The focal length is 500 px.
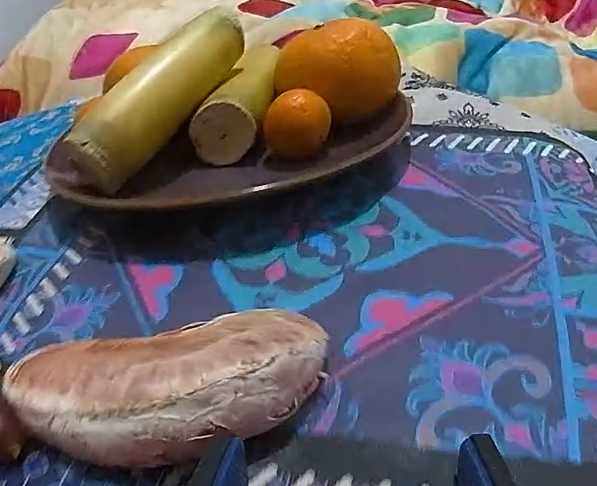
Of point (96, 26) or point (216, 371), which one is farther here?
point (96, 26)

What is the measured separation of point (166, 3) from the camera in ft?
2.287

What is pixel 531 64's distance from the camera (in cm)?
49.2

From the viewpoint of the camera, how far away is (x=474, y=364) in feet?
0.465

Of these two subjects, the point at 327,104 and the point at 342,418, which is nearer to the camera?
the point at 342,418

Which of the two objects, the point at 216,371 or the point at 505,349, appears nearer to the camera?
the point at 216,371

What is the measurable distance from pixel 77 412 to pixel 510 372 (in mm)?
125

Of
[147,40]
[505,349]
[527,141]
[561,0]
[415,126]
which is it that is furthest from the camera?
[561,0]

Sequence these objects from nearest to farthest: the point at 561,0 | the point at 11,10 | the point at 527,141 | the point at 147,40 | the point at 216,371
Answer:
the point at 216,371 → the point at 527,141 → the point at 147,40 → the point at 561,0 → the point at 11,10

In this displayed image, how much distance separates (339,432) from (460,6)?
0.910m

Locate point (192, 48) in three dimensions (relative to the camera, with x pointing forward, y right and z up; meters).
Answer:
(0.231, -0.053, 0.097)

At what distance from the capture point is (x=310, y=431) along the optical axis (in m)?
0.129

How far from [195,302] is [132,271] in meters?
0.036

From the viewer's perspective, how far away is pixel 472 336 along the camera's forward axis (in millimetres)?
151

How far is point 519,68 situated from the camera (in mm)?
493

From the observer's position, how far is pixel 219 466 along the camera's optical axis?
0.303 feet

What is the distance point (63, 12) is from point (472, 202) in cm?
77.7

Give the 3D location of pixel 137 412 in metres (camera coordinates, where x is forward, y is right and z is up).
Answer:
(0.113, -0.040, -0.040)

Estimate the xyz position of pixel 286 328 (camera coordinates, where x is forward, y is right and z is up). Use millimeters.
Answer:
(128, -3, -22)

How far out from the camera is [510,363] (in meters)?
0.140

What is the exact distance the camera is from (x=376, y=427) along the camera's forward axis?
12.8cm

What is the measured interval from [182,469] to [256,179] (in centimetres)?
13.8

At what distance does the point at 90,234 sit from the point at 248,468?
5.50 inches
